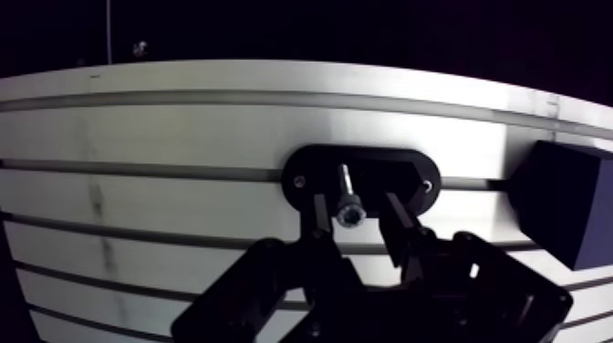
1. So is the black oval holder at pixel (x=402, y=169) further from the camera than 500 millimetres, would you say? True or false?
False
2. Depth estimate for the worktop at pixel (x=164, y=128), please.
Approx. 220 millimetres
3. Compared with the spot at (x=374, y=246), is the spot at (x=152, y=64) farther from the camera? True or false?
False
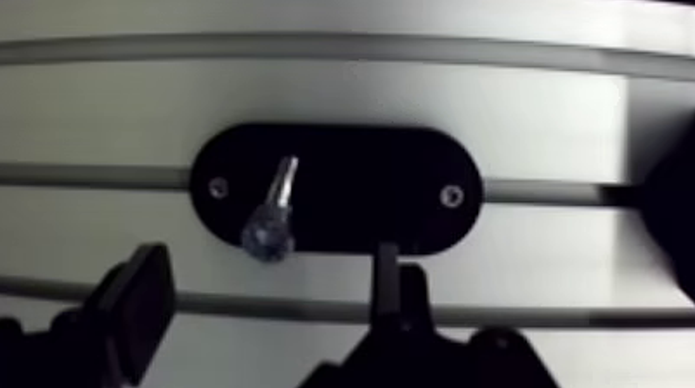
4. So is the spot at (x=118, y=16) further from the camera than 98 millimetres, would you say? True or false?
True
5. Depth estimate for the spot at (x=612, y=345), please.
Approx. 248 millimetres
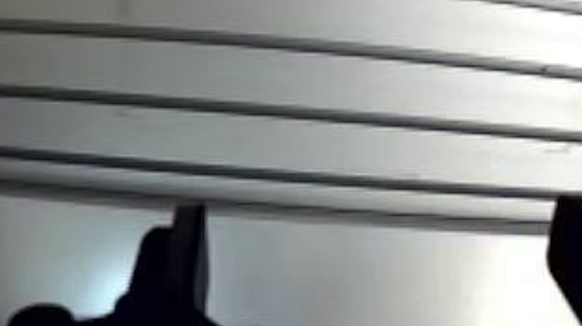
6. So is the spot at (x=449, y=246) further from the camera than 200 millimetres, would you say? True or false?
True
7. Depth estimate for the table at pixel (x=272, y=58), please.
Approx. 498 millimetres
